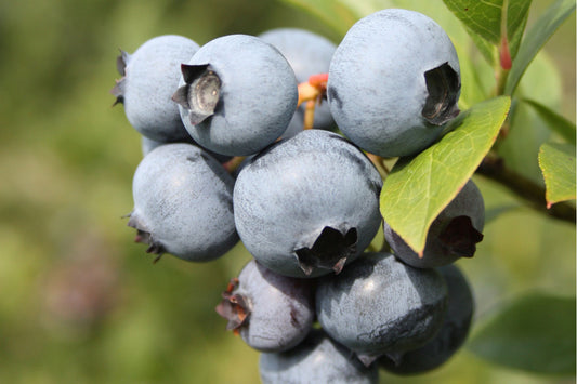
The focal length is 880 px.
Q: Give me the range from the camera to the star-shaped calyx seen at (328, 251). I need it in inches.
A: 3.6
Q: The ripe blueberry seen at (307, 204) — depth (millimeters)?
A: 89
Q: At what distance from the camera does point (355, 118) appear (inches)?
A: 3.5
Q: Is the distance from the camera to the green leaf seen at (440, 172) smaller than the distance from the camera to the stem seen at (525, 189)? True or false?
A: true
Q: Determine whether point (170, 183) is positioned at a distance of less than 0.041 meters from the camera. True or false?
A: false
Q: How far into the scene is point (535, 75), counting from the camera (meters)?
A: 0.136
